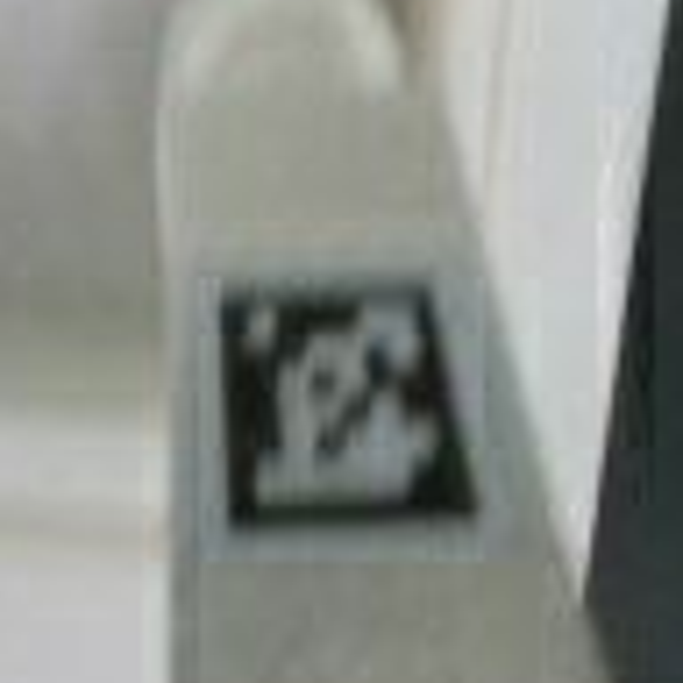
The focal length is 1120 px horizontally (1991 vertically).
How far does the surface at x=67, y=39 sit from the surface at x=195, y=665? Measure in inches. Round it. Roughly 4 inches.
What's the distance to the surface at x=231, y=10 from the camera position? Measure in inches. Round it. Roughly 5 inches.
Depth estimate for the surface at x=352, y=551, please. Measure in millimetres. Roughly 84 millimetres.
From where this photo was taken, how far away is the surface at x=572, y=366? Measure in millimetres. Roughly 154 millimetres.
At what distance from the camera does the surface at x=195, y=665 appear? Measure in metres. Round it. Roughly 0.08 metres.
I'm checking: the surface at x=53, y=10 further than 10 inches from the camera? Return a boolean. False
